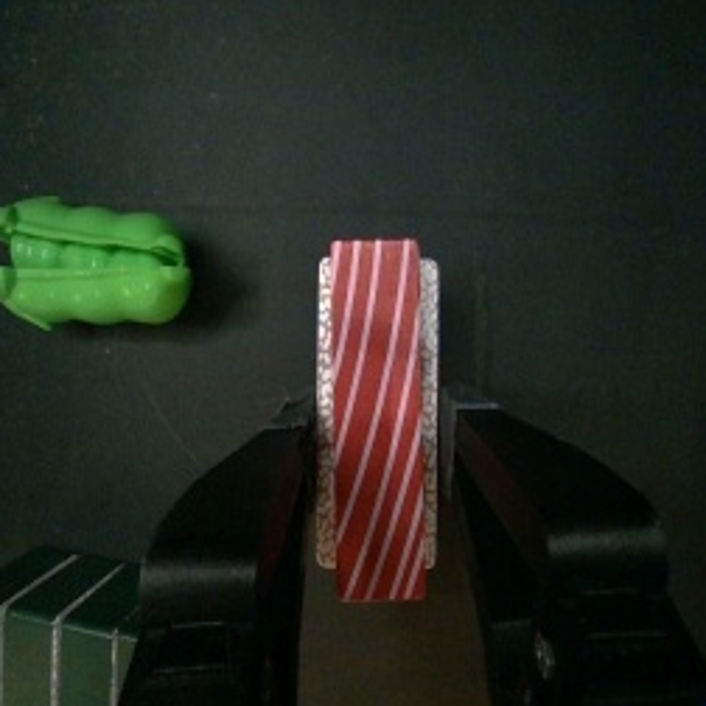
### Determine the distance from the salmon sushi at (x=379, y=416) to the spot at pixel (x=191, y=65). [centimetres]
13.5 centimetres.

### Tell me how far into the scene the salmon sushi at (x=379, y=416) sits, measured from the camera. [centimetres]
12.0 centimetres.

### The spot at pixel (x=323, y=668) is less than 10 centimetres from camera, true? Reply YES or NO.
NO.

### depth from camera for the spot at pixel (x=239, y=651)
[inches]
2.7 inches.

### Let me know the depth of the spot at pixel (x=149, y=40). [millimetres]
178 millimetres.

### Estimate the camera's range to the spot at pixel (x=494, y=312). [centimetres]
16.2 centimetres.

